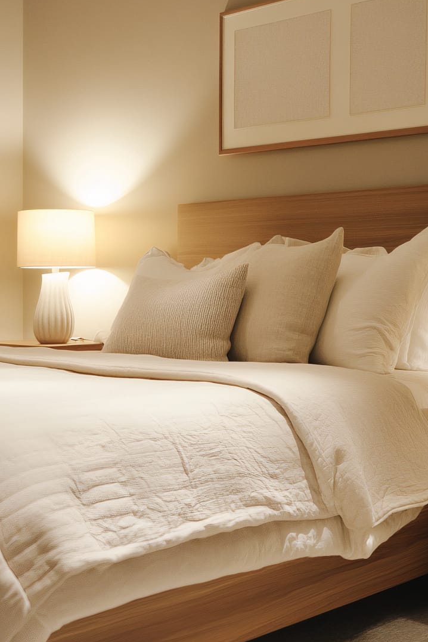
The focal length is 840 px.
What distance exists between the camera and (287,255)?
2704 millimetres

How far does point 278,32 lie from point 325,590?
2288 mm

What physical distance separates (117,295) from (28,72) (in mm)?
1429

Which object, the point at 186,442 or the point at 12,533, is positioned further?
the point at 186,442

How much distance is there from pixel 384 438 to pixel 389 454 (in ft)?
0.14

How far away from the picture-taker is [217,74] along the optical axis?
3.73 m

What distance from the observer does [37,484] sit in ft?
4.50

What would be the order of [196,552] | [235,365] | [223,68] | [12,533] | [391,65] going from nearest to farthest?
[12,533] < [196,552] < [235,365] < [391,65] < [223,68]

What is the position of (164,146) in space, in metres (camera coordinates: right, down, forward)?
(-0.23, -0.81, 3.96)

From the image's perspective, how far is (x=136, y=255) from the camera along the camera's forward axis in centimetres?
409

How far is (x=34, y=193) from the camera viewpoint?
15.2 feet

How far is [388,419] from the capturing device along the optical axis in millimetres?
2096

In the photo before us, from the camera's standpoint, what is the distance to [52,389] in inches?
69.2

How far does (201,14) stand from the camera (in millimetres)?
3779

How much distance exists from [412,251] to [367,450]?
0.78 meters

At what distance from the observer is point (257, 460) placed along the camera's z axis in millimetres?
1715

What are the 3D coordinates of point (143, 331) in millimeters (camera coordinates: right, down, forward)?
(-232, 35, 2784)

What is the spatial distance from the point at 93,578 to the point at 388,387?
3.53ft

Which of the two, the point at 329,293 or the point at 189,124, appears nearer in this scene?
the point at 329,293

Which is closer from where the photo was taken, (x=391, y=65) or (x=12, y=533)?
(x=12, y=533)

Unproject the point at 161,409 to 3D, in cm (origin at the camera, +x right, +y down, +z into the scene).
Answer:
(-10, 18, 167)

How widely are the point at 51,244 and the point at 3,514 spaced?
2.76 m

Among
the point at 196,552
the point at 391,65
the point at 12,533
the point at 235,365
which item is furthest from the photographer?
the point at 391,65
